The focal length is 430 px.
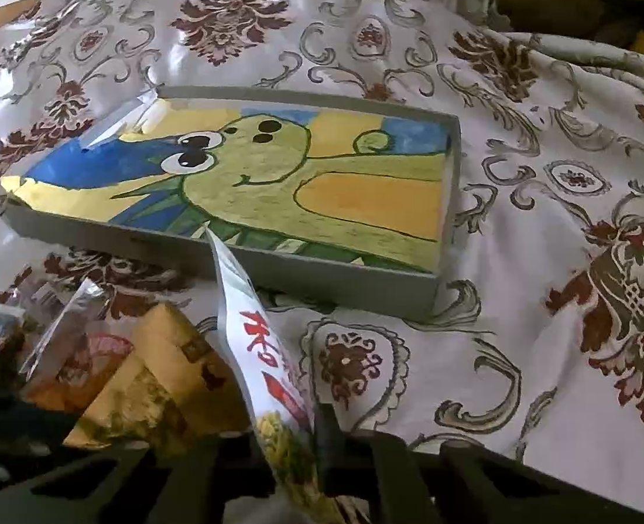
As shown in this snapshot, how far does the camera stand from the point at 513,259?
11.04 inches

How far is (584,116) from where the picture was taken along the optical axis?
0.386 m

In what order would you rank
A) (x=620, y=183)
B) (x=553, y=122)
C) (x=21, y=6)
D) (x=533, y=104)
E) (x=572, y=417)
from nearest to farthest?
1. (x=572, y=417)
2. (x=620, y=183)
3. (x=553, y=122)
4. (x=533, y=104)
5. (x=21, y=6)

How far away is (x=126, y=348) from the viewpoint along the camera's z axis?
0.686 ft

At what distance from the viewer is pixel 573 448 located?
0.578 ft

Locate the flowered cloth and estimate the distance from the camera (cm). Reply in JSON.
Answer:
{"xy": [582, 186], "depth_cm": 33.5}

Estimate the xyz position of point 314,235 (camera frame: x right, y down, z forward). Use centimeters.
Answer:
(-0.5, -1.9, 30.9)

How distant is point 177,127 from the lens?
0.455 metres

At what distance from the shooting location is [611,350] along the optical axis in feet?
0.657

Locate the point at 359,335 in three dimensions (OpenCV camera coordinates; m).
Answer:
(0.019, 0.036, 0.213)

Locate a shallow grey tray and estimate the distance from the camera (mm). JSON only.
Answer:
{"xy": [336, 271], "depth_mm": 243}

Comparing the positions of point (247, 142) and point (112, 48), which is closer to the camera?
point (247, 142)

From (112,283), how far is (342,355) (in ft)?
0.586

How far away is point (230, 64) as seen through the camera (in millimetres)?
500

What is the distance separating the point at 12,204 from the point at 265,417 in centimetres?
33.3

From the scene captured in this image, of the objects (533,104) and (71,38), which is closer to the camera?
(533,104)

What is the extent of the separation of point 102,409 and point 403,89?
1.486 feet

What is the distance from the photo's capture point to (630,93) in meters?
0.348

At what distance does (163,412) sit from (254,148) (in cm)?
30.6
